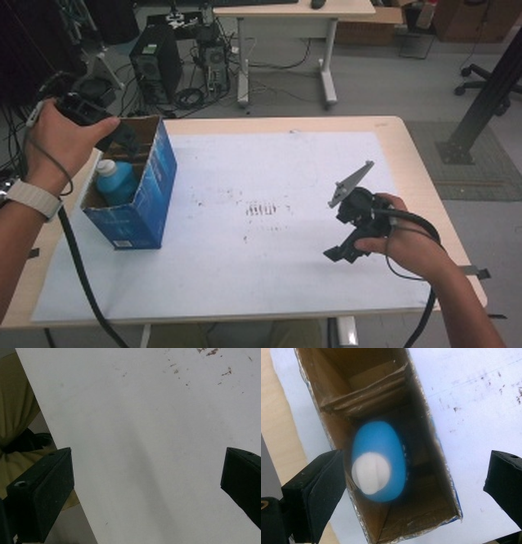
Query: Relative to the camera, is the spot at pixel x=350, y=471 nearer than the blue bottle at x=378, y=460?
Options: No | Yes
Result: No
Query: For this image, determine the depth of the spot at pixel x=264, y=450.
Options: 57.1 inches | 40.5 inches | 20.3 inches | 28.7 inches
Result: 40.5 inches
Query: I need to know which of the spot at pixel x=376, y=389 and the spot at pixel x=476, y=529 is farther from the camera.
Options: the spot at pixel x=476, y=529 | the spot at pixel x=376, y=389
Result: the spot at pixel x=476, y=529
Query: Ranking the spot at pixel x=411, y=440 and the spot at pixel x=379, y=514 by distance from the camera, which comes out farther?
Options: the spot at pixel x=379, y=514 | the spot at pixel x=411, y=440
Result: the spot at pixel x=411, y=440
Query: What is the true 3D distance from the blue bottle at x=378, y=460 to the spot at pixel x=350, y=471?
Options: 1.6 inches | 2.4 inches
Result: 2.4 inches
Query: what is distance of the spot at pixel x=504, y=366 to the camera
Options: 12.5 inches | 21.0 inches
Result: 12.5 inches
